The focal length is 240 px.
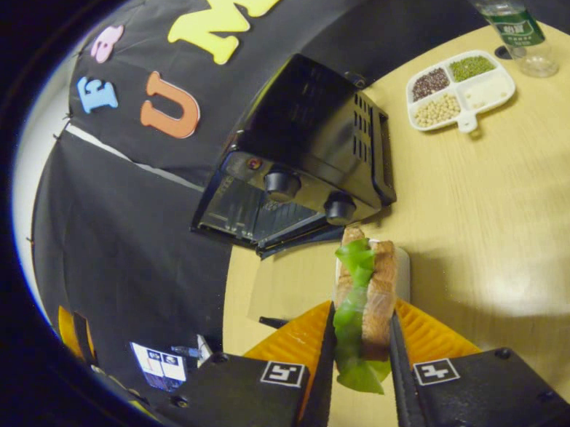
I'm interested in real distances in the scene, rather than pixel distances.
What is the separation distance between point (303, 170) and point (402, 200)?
0.13m

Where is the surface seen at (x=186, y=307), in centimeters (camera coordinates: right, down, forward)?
(-66.2, 64.3, 127.6)

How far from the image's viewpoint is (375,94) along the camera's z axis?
1.267ft

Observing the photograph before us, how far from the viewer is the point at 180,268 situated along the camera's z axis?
1283 millimetres

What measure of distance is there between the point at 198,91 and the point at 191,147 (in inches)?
15.97

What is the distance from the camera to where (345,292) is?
121 millimetres

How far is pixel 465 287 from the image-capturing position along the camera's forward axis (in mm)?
145

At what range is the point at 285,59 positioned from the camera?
532 millimetres

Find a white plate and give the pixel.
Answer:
(402, 271)

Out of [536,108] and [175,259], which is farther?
[175,259]

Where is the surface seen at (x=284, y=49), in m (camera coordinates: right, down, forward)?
(-0.045, -0.503, 0.496)

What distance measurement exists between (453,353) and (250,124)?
0.23 meters

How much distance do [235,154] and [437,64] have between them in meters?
0.33

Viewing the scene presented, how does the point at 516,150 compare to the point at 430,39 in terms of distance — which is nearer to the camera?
the point at 516,150

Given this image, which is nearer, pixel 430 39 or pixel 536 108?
pixel 536 108

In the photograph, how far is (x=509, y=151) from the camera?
13.5 centimetres

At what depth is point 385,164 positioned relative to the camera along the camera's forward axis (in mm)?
292

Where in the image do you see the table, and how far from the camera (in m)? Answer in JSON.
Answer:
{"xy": [539, 183], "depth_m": 0.103}

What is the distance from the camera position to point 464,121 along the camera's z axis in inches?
7.03
